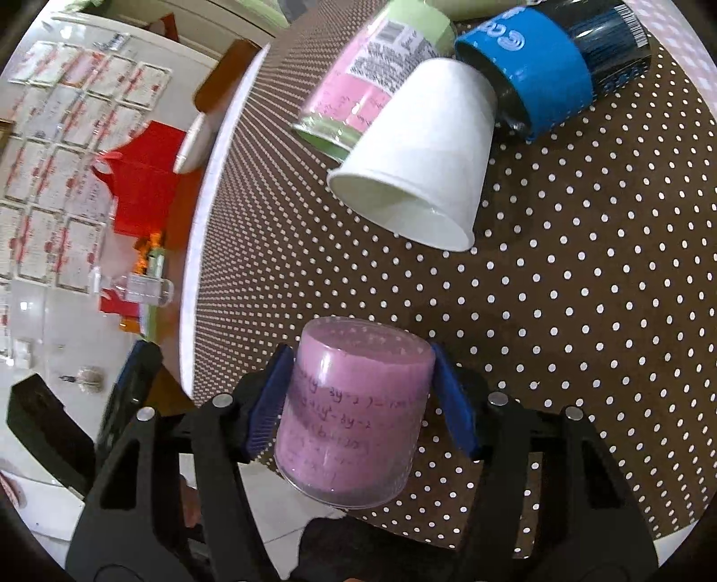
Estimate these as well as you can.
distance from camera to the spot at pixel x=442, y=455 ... 13 cm
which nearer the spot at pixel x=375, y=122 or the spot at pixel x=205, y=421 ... The spot at pixel x=205, y=421
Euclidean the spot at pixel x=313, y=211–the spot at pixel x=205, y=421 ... 19 cm
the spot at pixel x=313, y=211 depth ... 23 cm
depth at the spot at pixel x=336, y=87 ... 13 cm
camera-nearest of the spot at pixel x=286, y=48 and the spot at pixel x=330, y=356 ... The spot at pixel x=330, y=356
